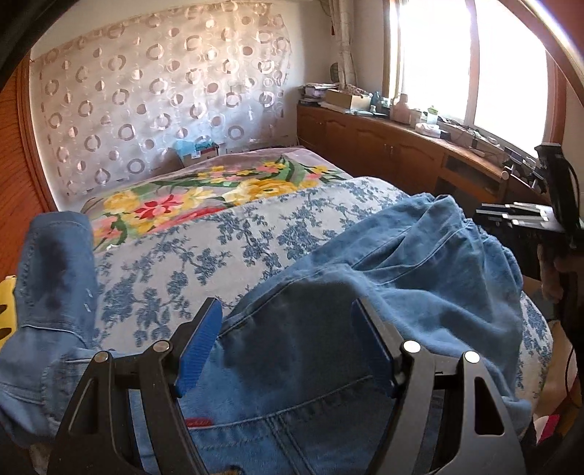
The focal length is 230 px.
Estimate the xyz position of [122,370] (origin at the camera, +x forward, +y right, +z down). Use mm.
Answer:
(57, -61, 46)

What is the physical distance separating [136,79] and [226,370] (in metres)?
2.079

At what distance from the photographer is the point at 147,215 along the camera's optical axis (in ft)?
2.777

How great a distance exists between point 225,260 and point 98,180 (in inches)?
81.08

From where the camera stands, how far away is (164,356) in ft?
0.212

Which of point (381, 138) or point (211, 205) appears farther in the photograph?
point (381, 138)

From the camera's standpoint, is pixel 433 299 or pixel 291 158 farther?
pixel 291 158

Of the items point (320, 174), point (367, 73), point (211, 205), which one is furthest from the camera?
point (367, 73)

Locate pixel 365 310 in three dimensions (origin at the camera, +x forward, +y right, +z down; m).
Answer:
(0.095, 0.036, 0.029)

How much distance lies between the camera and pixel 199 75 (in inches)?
54.73

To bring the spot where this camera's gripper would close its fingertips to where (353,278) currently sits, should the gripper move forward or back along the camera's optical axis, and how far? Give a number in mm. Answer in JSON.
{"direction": "forward", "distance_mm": 33}

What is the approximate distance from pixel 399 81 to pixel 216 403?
2.222 meters

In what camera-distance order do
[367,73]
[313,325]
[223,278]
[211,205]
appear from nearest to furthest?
[313,325] < [223,278] < [211,205] < [367,73]

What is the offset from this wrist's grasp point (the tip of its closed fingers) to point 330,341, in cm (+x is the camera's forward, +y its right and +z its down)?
(1.2, 3.1, 3.1)

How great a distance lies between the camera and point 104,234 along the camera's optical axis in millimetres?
736

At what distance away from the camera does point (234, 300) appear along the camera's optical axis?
0.219 meters

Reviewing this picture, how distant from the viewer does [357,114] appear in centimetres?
150.7

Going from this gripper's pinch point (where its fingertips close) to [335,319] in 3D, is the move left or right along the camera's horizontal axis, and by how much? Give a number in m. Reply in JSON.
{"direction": "right", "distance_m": 0.035}

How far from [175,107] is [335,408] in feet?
6.868

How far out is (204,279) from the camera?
0.240 meters

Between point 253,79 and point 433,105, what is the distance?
1543 millimetres

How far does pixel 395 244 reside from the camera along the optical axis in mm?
255

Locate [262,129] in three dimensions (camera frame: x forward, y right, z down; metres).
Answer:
(1.936, -0.225, -1.097)

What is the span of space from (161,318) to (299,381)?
0.499ft

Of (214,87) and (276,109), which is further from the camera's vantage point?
(276,109)

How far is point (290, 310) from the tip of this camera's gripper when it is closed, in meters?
0.038

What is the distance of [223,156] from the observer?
133.4 centimetres
